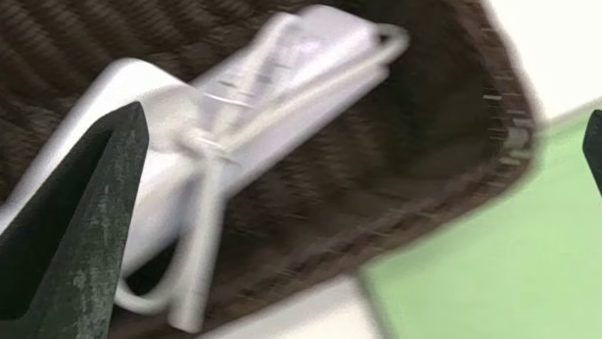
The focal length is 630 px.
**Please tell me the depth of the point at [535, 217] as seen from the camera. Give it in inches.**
About 13.9 in.

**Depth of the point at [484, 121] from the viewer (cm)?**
Roughly 28.5 cm.

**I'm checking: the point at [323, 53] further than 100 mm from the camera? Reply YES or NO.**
YES

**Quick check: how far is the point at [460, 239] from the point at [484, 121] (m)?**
Somewhere around 0.093 m.

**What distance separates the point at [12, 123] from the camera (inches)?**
That's 15.1 in.

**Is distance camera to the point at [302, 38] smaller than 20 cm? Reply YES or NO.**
NO

